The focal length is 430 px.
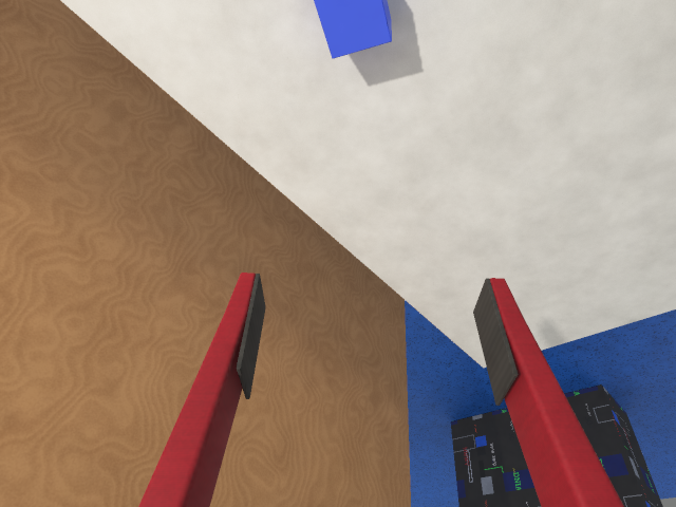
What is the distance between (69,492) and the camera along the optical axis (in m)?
0.400

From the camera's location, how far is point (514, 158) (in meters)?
0.488

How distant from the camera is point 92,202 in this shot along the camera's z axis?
1.784ft

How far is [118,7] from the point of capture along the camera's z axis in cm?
40.7

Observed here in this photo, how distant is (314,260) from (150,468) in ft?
1.558

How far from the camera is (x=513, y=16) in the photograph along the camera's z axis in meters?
0.385

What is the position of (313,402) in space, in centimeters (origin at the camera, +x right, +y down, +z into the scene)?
(-3.9, 23.7, 68.8)

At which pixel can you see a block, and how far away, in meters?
[354,24], 0.352 meters

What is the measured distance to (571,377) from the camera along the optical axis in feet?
7.120

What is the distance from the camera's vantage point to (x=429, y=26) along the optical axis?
397 mm

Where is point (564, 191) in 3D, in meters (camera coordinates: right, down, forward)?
(0.268, -0.073, 0.514)

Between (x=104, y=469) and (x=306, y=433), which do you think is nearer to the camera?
(x=104, y=469)

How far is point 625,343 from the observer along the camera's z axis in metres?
1.932

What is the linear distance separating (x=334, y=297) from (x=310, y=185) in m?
0.362

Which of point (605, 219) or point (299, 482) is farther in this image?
point (299, 482)

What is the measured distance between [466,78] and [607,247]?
31.6cm

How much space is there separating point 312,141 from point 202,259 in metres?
0.264

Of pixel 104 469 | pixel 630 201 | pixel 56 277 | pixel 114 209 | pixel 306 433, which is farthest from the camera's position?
pixel 306 433
